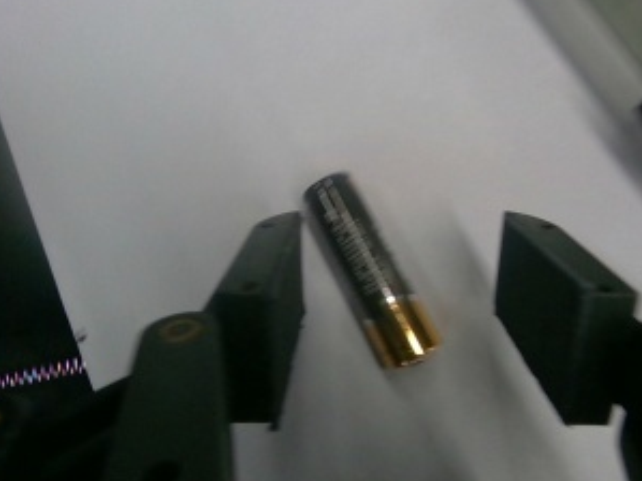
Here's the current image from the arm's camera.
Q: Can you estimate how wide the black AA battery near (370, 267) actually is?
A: approximately 1.3 cm
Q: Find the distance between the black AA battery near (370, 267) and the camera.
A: approximately 11.1 cm
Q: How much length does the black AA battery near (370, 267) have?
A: approximately 5.0 cm
